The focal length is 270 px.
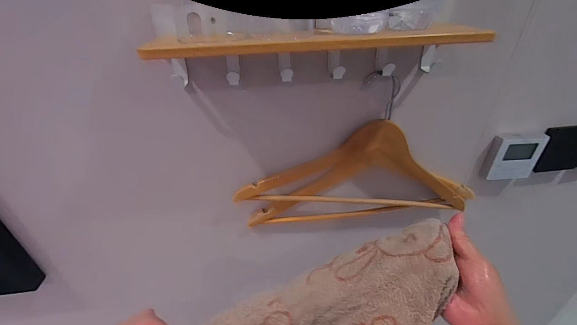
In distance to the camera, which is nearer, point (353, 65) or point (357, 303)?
point (357, 303)

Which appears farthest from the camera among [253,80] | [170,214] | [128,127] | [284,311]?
[170,214]

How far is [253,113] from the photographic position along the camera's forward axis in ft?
1.286

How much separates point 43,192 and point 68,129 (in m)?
0.112

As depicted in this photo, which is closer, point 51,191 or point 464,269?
point 464,269

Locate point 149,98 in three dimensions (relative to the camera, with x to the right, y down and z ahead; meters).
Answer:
(-0.306, -0.140, 0.586)

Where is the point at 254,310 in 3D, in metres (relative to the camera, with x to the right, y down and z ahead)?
(-0.040, 0.173, 0.312)

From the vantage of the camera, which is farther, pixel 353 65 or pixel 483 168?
pixel 483 168

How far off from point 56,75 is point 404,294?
0.598 meters

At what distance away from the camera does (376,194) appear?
0.527 m

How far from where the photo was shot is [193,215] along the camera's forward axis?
2.341ft

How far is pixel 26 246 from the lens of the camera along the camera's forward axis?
1.525 feet

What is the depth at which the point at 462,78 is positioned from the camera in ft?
1.426

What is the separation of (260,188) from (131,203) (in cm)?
34.9

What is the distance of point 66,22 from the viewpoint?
1.439ft

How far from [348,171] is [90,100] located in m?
0.474

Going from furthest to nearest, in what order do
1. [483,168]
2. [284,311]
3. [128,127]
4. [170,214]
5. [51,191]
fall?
[170,214]
[128,127]
[483,168]
[51,191]
[284,311]

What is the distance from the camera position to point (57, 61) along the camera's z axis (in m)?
0.436

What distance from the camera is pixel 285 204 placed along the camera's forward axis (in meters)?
0.476

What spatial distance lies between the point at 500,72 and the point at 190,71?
1.505 ft

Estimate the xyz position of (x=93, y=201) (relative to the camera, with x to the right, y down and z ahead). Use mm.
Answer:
(-381, 76, 521)

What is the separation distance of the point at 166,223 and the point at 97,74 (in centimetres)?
36.6

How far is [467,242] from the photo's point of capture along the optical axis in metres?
0.307
